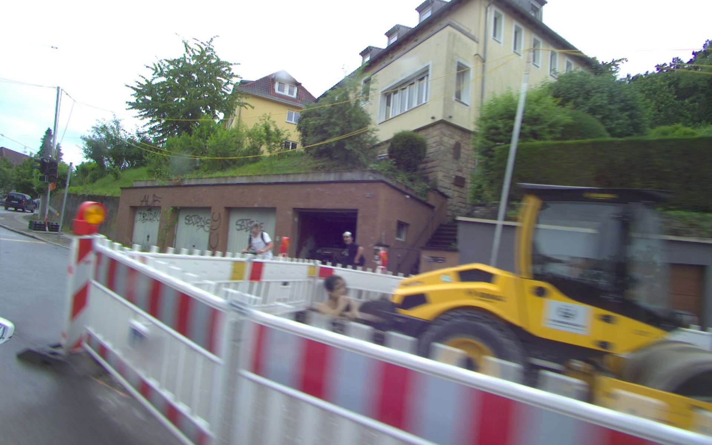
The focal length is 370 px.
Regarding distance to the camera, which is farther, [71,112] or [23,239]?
[71,112]

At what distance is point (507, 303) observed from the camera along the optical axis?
430cm

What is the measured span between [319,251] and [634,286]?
8.96 m

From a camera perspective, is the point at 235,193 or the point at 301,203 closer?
the point at 301,203

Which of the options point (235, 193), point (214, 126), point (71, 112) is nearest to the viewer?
point (235, 193)

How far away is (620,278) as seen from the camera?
12.7 feet

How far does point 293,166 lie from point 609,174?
9.73 m

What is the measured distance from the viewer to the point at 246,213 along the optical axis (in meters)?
12.4

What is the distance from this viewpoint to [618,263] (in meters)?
3.87

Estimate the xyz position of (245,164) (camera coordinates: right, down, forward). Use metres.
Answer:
(-4.98, -2.88, 16.24)

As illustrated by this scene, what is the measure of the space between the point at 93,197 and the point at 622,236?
67.8 ft

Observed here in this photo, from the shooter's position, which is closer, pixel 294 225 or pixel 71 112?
pixel 294 225

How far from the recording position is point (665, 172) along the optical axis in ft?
24.5

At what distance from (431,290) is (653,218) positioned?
8.09 feet

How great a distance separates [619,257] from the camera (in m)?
3.88

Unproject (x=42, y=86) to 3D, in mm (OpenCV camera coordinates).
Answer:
(-13172, -5877, 15300)

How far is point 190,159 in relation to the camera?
18.3 metres

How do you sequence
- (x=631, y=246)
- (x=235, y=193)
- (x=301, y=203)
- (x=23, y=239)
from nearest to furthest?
(x=631, y=246)
(x=301, y=203)
(x=235, y=193)
(x=23, y=239)

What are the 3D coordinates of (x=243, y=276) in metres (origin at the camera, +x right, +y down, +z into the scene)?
(-1.67, 0.61, 5.34)

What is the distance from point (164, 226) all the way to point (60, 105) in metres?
7.58

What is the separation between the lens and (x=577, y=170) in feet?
26.9

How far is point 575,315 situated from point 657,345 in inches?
36.1

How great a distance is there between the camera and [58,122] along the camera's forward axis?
619 inches
